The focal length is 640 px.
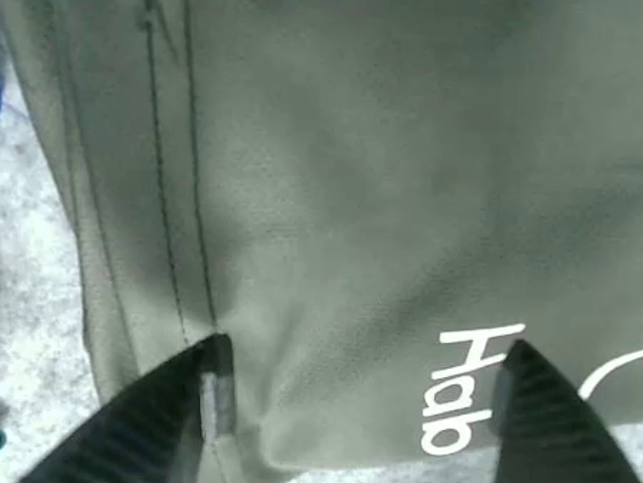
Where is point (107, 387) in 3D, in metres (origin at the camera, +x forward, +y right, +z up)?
(0.150, -0.051, -0.035)

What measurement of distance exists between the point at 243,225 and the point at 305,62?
0.03 m

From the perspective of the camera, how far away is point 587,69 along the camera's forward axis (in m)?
0.12

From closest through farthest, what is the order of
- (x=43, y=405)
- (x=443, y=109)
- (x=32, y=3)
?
(x=32, y=3)
(x=443, y=109)
(x=43, y=405)

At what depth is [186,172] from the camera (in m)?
0.12

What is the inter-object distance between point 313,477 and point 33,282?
10.6 centimetres

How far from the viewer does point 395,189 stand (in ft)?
0.43

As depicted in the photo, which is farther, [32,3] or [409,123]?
[409,123]

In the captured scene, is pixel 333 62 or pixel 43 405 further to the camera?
pixel 43 405

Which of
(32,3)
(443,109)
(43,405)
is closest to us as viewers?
(32,3)

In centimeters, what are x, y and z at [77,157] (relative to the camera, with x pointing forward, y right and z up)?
(11.8, -4.5, 1.6)

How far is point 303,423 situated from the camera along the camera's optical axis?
16.0 centimetres

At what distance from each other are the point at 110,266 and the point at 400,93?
0.223 feet

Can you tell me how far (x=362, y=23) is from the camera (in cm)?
11.1

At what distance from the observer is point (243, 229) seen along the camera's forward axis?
128 millimetres

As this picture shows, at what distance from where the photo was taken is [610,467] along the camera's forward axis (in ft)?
0.30

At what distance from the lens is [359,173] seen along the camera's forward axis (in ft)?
0.41

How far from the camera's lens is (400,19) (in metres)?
0.11

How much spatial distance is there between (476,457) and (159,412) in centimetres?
13.3

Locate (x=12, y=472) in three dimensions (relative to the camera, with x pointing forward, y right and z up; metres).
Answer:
(0.170, -0.084, -0.063)

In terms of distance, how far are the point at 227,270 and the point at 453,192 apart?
1.92 inches

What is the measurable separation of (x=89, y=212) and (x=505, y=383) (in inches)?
3.34
